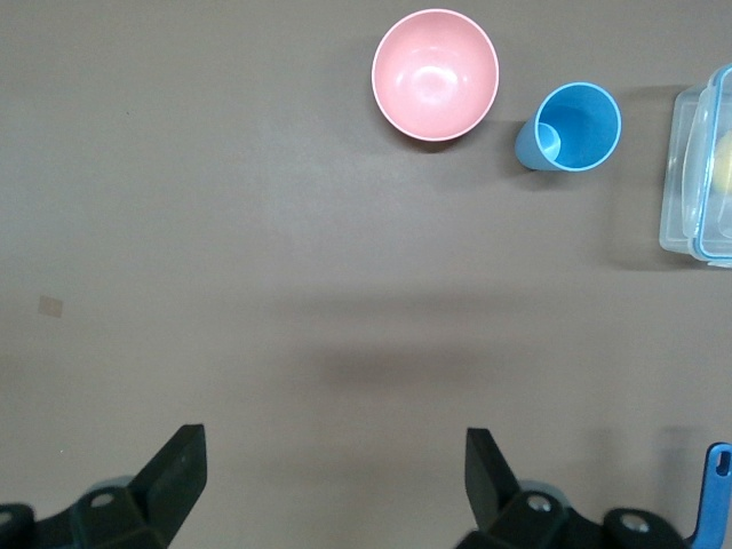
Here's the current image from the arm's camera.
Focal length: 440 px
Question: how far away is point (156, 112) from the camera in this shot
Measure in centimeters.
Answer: About 52.4 cm.

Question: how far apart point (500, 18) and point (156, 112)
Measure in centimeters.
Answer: About 41.9 cm.

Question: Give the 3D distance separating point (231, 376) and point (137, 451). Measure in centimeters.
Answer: About 16.4 cm.

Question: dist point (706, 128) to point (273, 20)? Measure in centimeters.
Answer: About 48.8 cm.

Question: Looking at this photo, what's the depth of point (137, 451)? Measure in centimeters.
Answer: About 57.4 cm.

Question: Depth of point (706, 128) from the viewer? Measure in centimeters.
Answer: About 45.9 cm.

